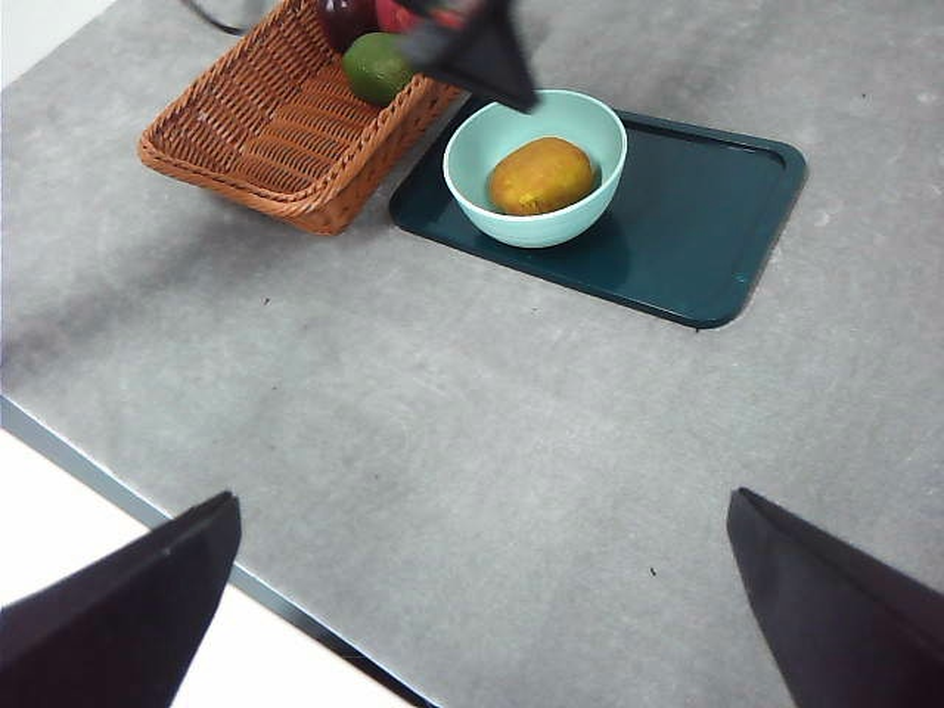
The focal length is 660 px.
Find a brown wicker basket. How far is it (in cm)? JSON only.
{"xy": [282, 124], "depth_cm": 57.8}
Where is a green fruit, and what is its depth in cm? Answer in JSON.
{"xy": [376, 62], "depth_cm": 52.3}
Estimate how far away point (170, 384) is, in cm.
45.9
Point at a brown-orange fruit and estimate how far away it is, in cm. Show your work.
Location: (542, 176)
Edge pixels: (491, 202), (586, 155)
Span in pixels = sqrt((586 - 491)^2 + (202 - 155)^2) = 106 px
Physical span ≈ 7.1 cm
Distance from the camera = focal length * physical span / span in pixels = 660 * 7.1 / 106 = 44.2 cm
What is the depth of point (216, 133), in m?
0.55
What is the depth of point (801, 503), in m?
0.34
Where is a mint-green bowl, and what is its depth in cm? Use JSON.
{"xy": [534, 227], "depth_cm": 42.2}
